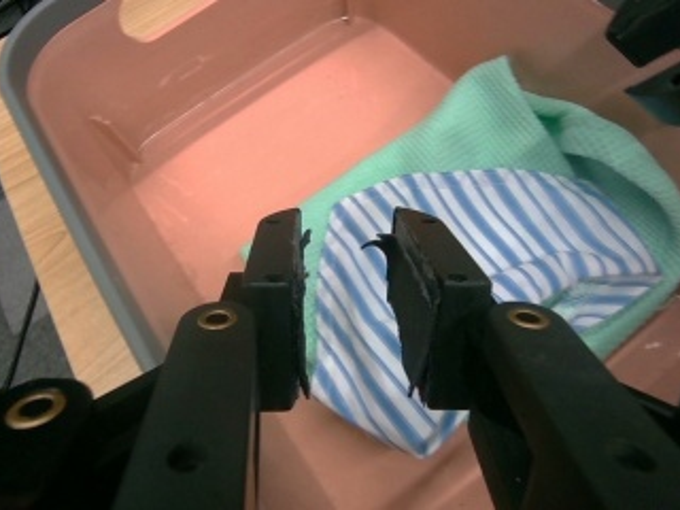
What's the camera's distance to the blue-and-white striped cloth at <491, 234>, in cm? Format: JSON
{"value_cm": 18.8}
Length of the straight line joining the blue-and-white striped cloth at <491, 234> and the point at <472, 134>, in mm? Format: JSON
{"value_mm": 50}
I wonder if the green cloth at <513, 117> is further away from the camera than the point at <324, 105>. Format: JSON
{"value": false}
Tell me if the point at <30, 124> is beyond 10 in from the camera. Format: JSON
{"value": false}
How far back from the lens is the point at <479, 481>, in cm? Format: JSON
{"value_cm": 18.0}
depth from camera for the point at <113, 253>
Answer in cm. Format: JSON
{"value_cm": 14.9}
